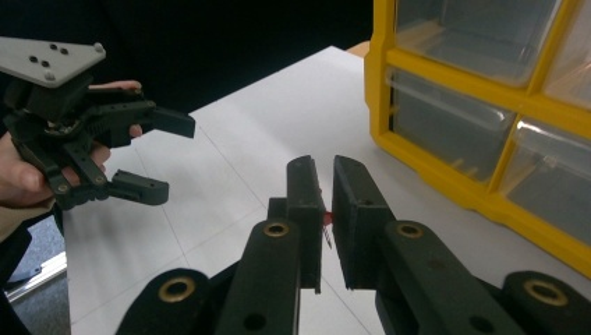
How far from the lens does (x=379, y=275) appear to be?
0.075 metres

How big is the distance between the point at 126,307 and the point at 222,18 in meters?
1.037

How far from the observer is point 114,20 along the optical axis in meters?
0.914

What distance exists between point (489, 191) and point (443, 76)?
0.104m

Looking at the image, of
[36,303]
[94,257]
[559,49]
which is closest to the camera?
[559,49]

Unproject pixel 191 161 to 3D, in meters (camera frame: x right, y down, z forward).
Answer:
(-0.134, -0.009, 0.396)

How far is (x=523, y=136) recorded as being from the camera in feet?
0.665

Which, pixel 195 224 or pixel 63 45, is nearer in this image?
pixel 63 45

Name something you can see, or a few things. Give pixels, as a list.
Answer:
- red pin [325,221]

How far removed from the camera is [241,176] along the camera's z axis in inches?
14.20

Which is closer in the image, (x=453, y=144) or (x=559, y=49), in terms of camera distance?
(x=559, y=49)

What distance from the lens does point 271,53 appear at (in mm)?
1232

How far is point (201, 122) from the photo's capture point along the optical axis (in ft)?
1.508

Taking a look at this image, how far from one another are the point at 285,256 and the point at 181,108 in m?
1.200

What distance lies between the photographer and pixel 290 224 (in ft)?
0.236

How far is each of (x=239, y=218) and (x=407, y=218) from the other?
16.7 centimetres

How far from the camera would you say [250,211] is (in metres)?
0.320

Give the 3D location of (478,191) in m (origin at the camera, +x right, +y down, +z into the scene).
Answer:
(0.158, 0.020, 0.258)
